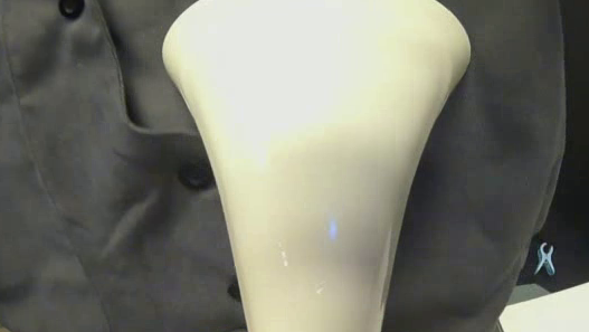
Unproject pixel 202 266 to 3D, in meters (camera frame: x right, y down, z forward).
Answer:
(-0.046, 0.056, 0.170)

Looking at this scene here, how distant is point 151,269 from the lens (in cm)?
17.2

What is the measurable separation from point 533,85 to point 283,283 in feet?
0.460

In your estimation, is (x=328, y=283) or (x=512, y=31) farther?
(x=512, y=31)

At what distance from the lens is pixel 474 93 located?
13.7 centimetres

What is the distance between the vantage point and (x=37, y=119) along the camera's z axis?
0.147 metres

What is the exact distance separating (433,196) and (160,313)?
0.162 m

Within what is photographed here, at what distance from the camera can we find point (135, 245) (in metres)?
0.167

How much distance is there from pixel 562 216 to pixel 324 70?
1.233 meters

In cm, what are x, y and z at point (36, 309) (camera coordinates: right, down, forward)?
(-16.9, 9.9, 17.4)

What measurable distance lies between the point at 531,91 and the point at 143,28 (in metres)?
0.170

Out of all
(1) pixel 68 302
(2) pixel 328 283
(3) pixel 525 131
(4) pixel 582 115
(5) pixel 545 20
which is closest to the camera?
(2) pixel 328 283

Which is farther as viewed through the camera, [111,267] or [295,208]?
[111,267]

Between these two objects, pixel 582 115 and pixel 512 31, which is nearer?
pixel 512 31

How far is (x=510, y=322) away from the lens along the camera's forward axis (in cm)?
45.7

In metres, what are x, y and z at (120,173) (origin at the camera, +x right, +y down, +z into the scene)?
(-0.080, 0.002, 0.155)

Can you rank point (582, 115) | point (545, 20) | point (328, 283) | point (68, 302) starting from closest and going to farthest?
point (328, 283) < point (545, 20) < point (68, 302) < point (582, 115)

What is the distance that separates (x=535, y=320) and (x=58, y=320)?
0.632m

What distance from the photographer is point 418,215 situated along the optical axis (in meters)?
0.160

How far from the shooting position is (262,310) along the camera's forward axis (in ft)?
0.321

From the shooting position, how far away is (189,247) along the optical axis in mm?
168

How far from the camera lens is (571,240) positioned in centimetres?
96.9

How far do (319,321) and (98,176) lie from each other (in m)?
0.126
